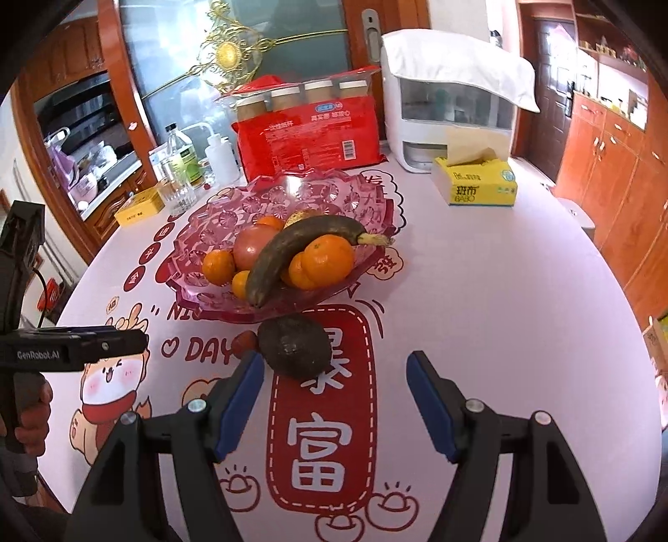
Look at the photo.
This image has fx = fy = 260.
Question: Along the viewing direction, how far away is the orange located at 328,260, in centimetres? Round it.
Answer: The camera is 20 centimetres from the orange located at 328,260.

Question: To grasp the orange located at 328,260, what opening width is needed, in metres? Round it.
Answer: Best guess: 0.04 metres.

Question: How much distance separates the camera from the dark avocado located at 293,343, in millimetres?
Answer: I'd estimate 199 millimetres.

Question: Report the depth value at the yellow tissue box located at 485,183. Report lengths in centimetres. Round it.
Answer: The depth is 33 centimetres.

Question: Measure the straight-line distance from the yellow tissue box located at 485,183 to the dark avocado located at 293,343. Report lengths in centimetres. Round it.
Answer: Somewhere around 37 centimetres.

